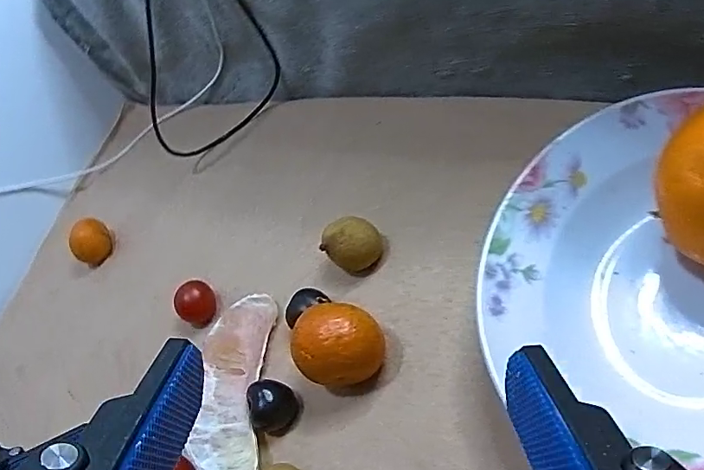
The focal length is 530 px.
<question>Suppose the peeled pomelo segment and the tangerine at (x=335, y=340) trade spots. Would the peeled pomelo segment then be the one farther left in the image?</question>
<answer>no</answer>
<question>If the image is covered over from the top downward, is the tomato at (x=195, y=301) hidden before the peeled pomelo segment?</question>
<answer>yes</answer>
<question>If this picture were rotated 180 degrees, would the peeled pomelo segment end up to the right or left of the tangerine at (x=335, y=340)?</question>
<answer>right</answer>
<question>Suppose the photo is turned upside down. Does the peeled pomelo segment end up nearer the bottom than the tomato at (x=195, y=301)?</question>
<answer>no</answer>
